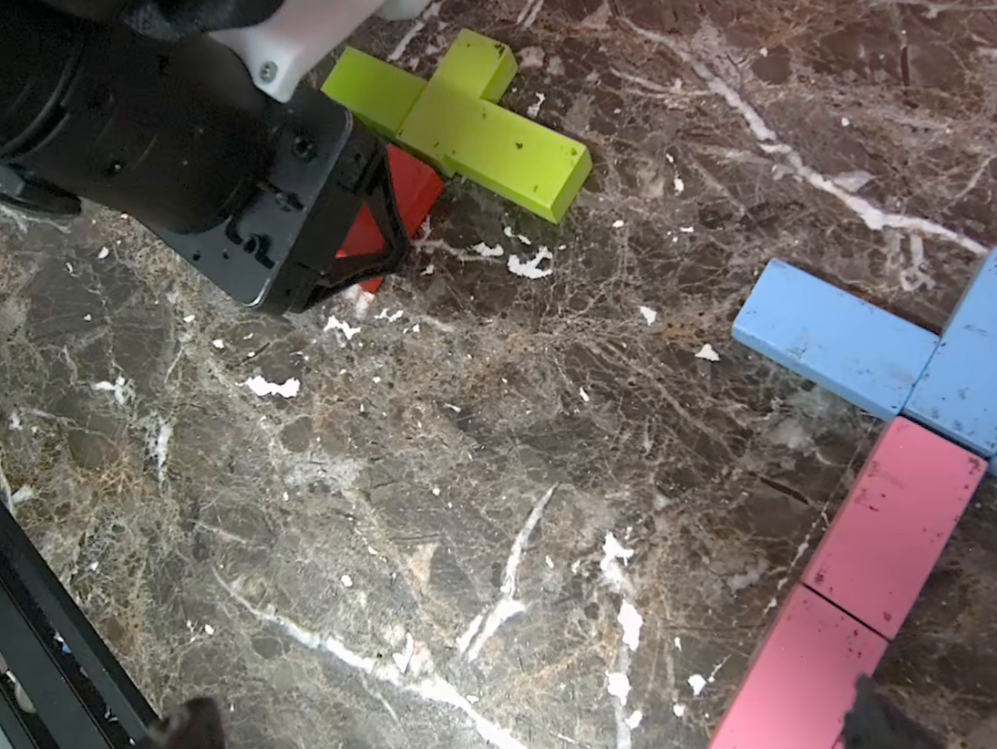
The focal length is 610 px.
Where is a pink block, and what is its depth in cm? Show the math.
Location: (874, 560)
Endpoints: (846, 610), (942, 438)
Size in pixels = sqrt((942 - 846)**2 + (610 - 438)**2) = 197 px
Actual size ~ 5.9 cm
Distance = focal length * actual size / size in pixels = 610 * 5.9 / 197 = 18.3 cm
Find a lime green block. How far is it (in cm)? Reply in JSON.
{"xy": [369, 85], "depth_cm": 30.6}
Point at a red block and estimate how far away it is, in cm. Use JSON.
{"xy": [418, 184], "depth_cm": 28.3}
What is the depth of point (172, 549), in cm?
29.3
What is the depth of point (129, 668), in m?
0.284
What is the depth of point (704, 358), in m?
0.240
